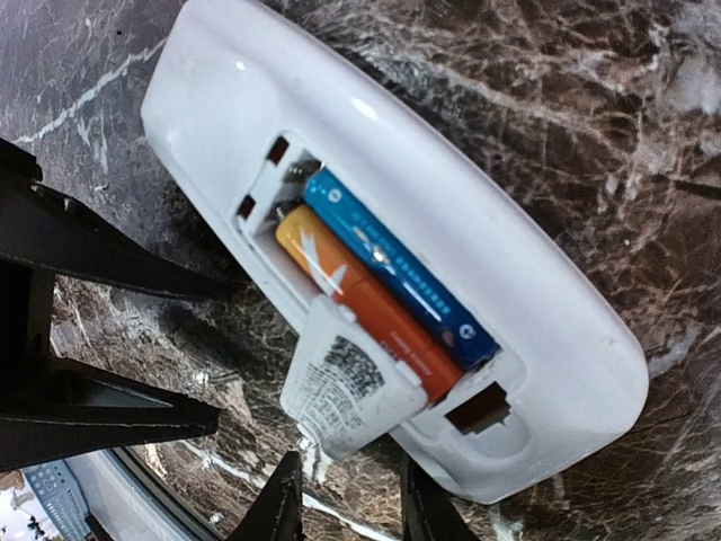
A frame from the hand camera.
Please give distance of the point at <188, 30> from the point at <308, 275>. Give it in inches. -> 2.5in
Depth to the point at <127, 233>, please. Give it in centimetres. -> 14.0cm
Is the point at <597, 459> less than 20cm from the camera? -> Yes
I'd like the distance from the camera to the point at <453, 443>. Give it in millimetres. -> 62mm
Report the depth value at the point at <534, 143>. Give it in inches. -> 2.4in
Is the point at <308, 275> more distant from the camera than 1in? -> Yes
